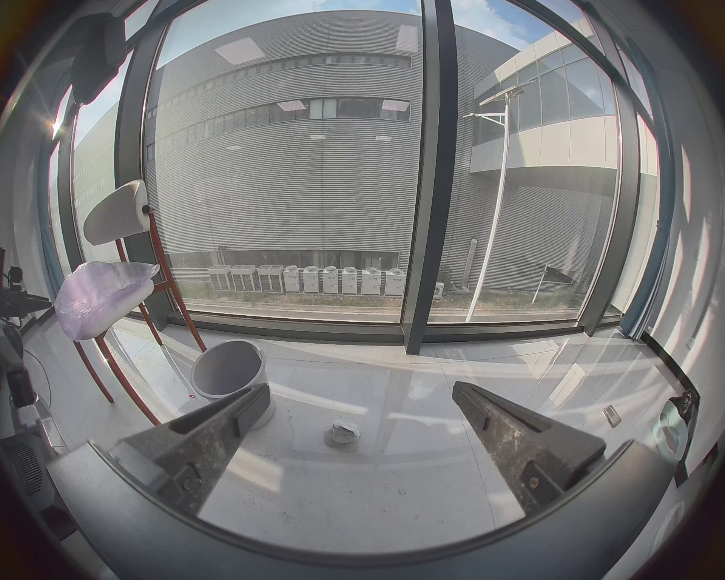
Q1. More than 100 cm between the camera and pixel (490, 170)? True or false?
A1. false

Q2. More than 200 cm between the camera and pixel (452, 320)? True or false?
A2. false

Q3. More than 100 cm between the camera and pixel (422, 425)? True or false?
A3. false

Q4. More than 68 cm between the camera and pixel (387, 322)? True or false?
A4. true

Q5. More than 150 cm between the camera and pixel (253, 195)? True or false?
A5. false

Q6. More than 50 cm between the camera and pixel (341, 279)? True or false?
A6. true

